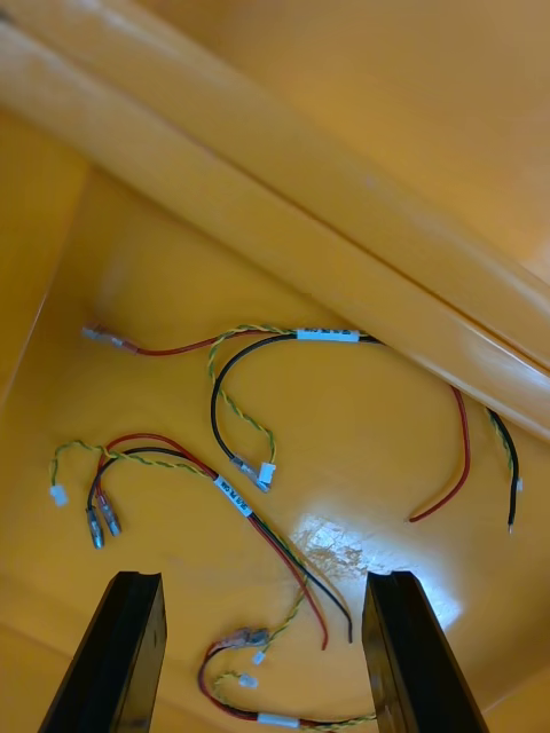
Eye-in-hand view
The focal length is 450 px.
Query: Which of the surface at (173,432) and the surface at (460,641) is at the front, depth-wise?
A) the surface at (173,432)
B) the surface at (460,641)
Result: A) the surface at (173,432)
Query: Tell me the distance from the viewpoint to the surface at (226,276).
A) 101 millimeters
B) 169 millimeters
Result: B) 169 millimeters
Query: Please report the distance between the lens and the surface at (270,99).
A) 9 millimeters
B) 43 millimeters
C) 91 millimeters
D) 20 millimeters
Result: C) 91 millimeters
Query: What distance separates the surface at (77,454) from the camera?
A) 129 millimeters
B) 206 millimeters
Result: B) 206 millimeters
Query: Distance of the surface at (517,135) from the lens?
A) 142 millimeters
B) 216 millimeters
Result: A) 142 millimeters
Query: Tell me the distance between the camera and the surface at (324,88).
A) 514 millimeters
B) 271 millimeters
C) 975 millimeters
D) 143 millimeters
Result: D) 143 millimeters
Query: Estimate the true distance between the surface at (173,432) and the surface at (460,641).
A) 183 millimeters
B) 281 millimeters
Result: A) 183 millimeters
